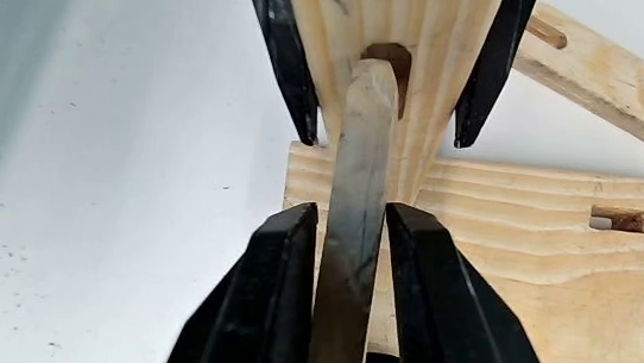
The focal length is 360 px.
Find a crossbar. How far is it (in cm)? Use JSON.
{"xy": [357, 204], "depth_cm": 8.9}
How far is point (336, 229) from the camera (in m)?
0.087
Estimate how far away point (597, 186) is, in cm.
19.4
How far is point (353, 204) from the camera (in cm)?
8.9
